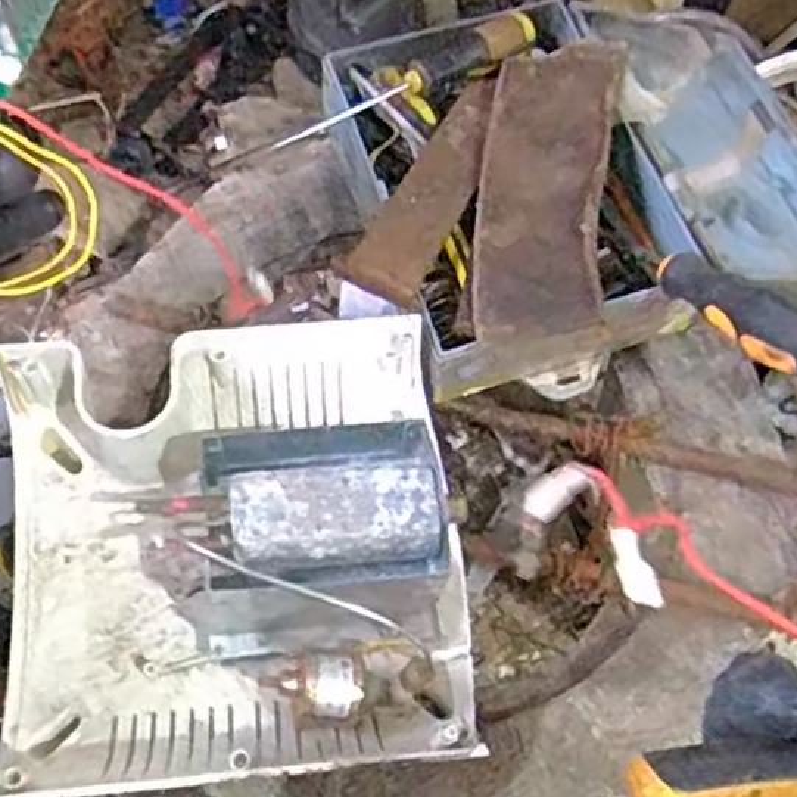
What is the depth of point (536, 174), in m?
0.49
